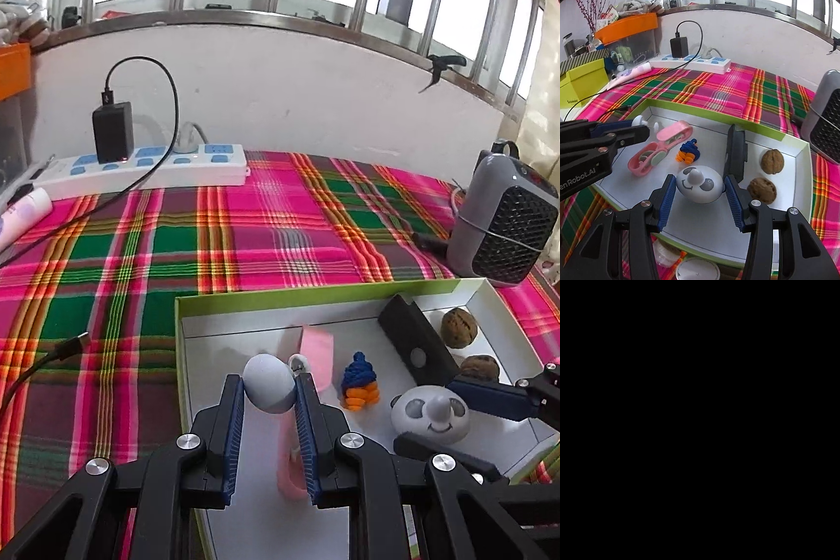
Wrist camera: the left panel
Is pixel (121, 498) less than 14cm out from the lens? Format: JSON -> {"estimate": true}
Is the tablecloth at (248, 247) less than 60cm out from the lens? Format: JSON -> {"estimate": true}
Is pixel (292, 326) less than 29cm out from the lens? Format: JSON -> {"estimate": true}
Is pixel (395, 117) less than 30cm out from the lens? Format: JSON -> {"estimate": false}
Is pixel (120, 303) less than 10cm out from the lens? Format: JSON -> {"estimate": false}
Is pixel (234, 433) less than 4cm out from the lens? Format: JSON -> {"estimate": false}
